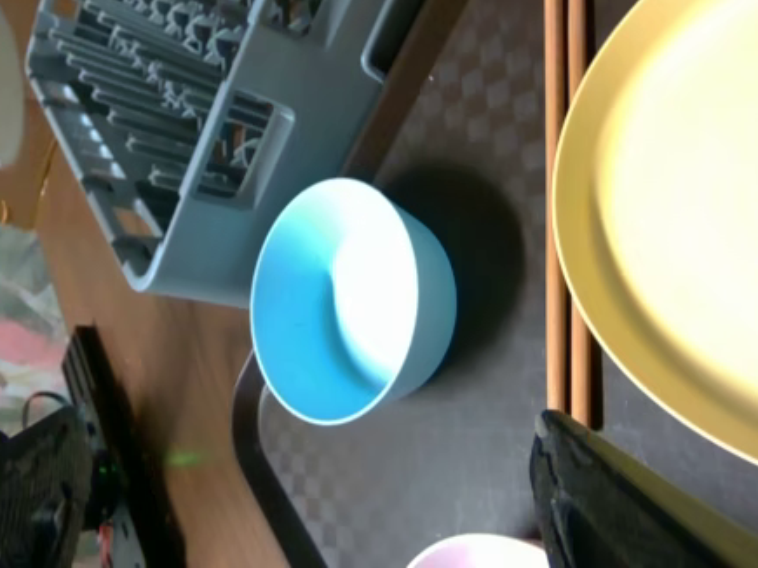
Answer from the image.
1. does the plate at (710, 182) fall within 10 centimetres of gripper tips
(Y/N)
N
